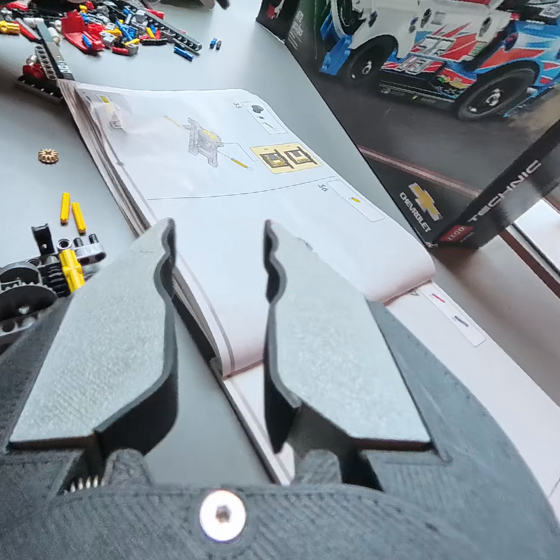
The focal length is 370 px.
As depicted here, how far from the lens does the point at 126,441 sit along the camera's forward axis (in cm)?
6.5

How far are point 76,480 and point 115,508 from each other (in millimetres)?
13

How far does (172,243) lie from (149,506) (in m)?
0.084

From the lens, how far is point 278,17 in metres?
0.513

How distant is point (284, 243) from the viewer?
4.69 inches

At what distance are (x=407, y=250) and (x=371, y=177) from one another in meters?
0.115

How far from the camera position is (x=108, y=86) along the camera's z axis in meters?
0.304

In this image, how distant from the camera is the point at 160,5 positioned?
0.454 m

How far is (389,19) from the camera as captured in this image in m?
0.364

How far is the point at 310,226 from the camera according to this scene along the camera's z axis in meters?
0.282

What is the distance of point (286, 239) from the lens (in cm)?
12.2

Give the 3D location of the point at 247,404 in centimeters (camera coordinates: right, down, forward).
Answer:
(-1.7, 6.0, 18.5)

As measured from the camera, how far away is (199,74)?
377 mm

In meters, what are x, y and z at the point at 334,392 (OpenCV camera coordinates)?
(0.010, 0.021, 0.075)

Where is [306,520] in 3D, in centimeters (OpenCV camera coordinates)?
(0.3, 3.2, 5.3)
